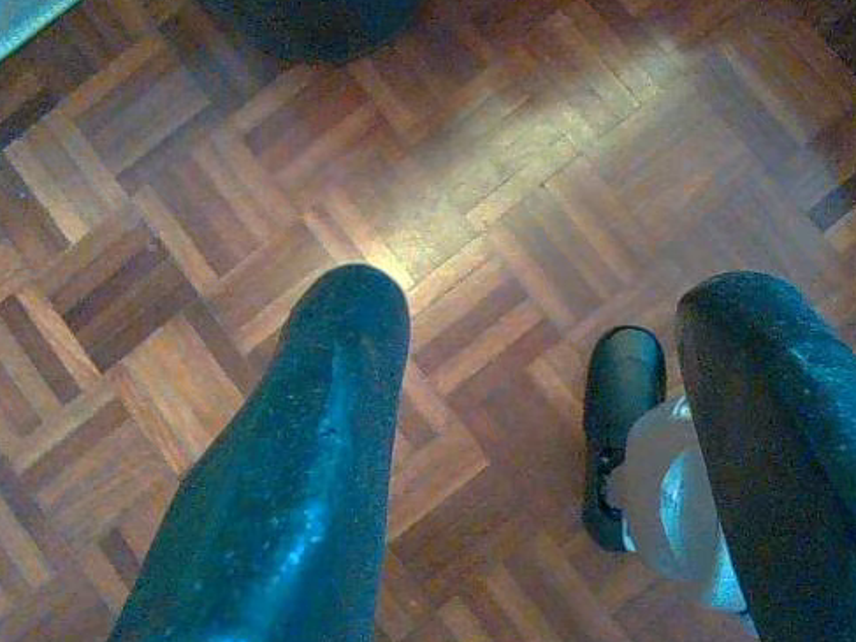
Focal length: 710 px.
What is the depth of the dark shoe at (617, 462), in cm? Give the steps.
Actual span ≈ 19.0 cm
Edge pixels: (608, 548), (632, 328)
Apparent span = √((632 − 608)² + (548 − 328)²) = 221 px
Depth = focal length × actual span ÷ apparent span = 710 × 19.0 ÷ 221 = 61.0 cm
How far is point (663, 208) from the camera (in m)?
0.664
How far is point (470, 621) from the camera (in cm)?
64.2
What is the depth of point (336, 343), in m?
0.075
